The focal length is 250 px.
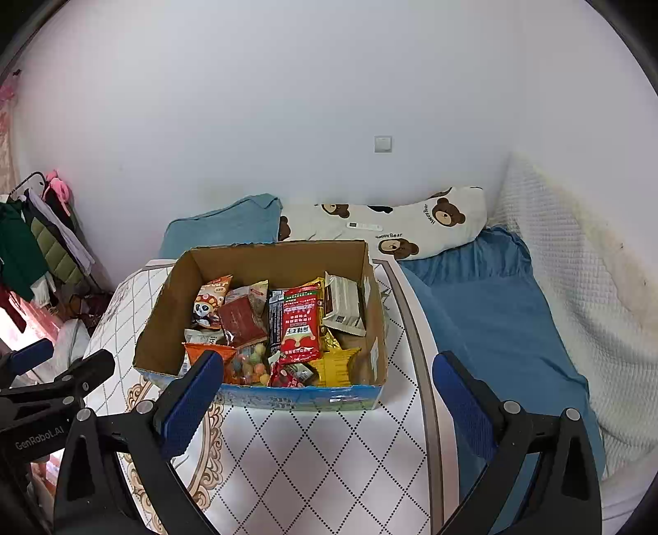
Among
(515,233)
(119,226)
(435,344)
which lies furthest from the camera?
(119,226)

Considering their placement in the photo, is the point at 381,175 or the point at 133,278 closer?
the point at 133,278

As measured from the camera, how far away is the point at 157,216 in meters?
1.240

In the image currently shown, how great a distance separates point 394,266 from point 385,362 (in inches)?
12.72

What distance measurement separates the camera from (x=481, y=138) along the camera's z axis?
36.95 inches

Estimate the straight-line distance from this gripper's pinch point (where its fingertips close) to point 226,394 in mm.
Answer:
226

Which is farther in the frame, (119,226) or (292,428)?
(119,226)

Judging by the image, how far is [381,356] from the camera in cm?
28.9

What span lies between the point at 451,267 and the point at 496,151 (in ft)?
2.277

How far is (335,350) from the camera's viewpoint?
1.177 feet

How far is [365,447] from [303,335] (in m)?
0.183

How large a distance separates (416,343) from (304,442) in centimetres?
22.6

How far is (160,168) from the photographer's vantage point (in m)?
1.044

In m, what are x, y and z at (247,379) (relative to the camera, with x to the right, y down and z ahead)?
(-0.116, 0.144, 0.333)

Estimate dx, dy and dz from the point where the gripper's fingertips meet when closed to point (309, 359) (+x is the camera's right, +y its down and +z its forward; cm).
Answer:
(-2.6, 7.2, 20.2)

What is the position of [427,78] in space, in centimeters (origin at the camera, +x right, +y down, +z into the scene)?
(43.6, -87.5, 78.5)

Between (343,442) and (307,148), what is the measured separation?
111.9cm

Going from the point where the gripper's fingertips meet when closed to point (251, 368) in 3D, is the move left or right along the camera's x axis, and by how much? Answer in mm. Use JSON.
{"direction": "left", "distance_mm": 113}

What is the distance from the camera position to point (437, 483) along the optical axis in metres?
0.235

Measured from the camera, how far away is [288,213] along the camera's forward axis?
118.9 cm

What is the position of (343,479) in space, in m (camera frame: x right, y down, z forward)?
(0.020, 0.261, 0.256)

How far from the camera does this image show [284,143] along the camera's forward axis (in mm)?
1028

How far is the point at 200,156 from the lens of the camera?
1.037 m

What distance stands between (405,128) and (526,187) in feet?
2.128

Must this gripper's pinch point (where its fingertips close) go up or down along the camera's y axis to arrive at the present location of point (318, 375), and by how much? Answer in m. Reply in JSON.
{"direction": "down", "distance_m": 0.098}

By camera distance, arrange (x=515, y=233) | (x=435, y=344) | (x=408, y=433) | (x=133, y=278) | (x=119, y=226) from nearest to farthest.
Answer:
1. (x=408, y=433)
2. (x=435, y=344)
3. (x=133, y=278)
4. (x=515, y=233)
5. (x=119, y=226)
